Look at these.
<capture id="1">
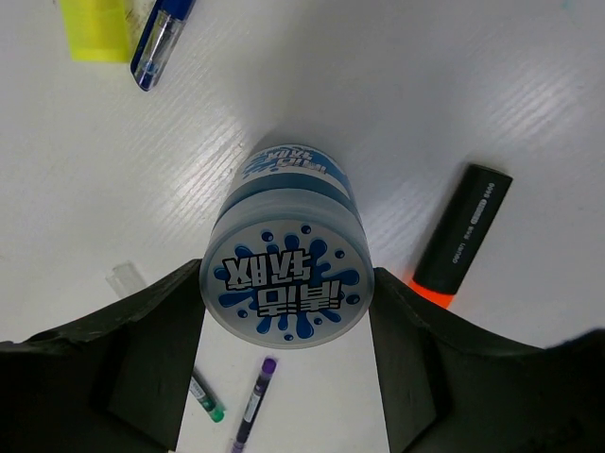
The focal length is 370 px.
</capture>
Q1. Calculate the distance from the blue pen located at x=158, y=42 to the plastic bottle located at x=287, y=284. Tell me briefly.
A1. About 125 mm.

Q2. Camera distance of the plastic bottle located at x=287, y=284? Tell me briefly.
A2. The camera is 132 mm from the plastic bottle located at x=287, y=284.

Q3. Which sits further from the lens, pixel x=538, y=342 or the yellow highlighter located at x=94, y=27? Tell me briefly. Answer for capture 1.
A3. Probably pixel x=538, y=342.

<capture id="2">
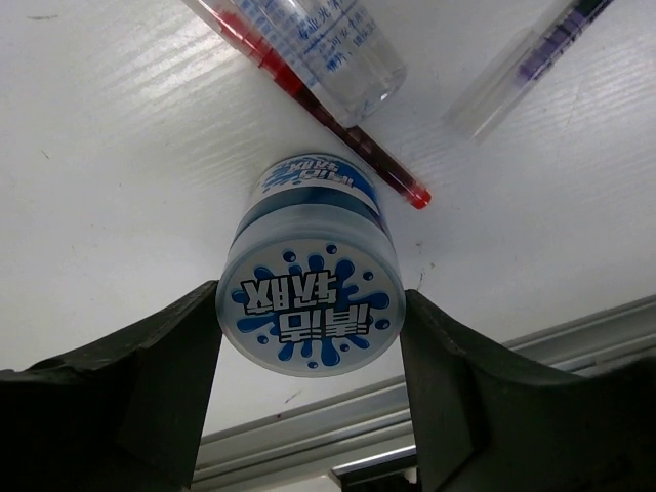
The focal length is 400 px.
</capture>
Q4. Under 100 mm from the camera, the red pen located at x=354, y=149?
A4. Nope

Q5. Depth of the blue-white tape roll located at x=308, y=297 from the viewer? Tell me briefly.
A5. Looks like 122 mm.

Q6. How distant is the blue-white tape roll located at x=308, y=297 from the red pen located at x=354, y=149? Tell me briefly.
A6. They're about 78 mm apart.

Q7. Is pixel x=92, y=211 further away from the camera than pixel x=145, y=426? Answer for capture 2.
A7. Yep

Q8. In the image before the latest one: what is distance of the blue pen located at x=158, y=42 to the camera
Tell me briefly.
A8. 167 mm.

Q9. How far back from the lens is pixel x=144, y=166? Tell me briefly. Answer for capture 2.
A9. Maybe 179 mm.

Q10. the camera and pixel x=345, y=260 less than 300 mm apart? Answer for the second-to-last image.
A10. Yep

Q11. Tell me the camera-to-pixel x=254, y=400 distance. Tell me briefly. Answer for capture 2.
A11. Roughly 268 mm.

